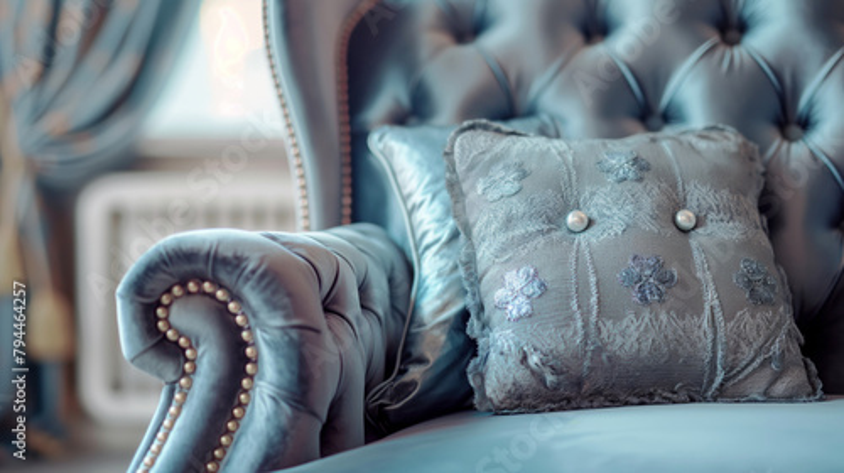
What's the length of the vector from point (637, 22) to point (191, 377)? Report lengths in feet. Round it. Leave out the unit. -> 3
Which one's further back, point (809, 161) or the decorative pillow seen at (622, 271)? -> point (809, 161)
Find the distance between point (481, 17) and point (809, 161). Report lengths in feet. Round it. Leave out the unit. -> 2
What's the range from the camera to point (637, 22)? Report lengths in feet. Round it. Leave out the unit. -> 6
